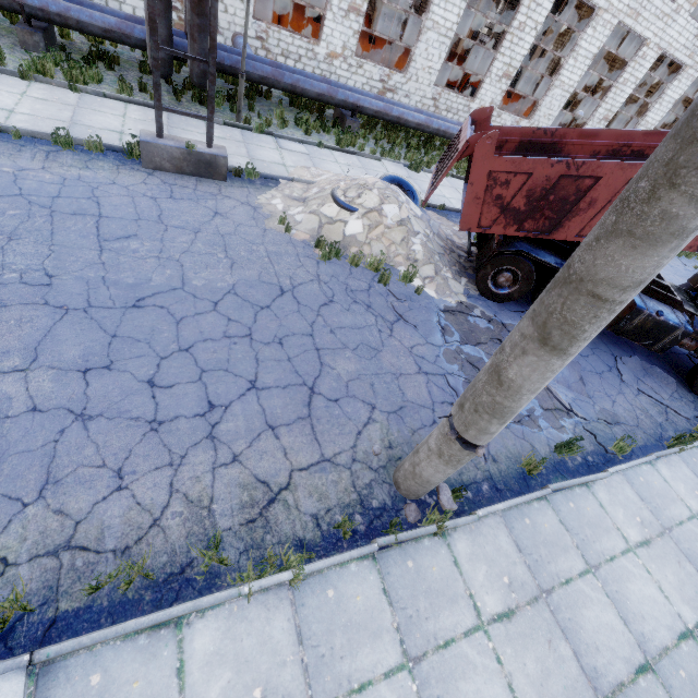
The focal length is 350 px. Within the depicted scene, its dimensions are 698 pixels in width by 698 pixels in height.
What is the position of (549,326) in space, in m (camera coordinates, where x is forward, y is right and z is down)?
(2.33, 1.33, -0.15)

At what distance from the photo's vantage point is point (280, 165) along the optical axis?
10039mm

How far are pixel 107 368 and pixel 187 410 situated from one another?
3.81 ft

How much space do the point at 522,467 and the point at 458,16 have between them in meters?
20.0

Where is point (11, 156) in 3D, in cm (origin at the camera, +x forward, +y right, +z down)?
(654, -632, -361)

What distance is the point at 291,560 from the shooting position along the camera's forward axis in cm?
350

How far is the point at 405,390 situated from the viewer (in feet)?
19.0

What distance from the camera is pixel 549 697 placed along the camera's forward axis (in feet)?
11.9

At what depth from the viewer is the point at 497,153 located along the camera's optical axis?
898cm

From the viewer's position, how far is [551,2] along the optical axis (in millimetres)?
16531

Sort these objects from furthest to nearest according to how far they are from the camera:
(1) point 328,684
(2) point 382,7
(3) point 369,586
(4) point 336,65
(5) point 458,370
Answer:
(2) point 382,7
(4) point 336,65
(5) point 458,370
(3) point 369,586
(1) point 328,684

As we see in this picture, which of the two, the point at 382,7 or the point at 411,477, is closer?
the point at 411,477

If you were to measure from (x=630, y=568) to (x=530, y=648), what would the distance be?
2.26m

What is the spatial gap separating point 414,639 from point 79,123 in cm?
1159

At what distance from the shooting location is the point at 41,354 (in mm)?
4281

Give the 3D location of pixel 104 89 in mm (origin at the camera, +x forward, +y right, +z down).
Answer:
(9609, -6742, -7132)

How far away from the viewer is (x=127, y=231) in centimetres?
620

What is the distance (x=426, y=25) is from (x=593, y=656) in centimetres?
2159

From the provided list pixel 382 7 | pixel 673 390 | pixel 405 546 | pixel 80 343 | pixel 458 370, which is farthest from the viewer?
pixel 382 7

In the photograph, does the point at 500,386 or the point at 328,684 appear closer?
the point at 500,386

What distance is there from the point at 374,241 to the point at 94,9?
11134 mm

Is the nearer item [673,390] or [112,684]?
[112,684]

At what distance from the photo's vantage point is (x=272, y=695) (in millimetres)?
2994
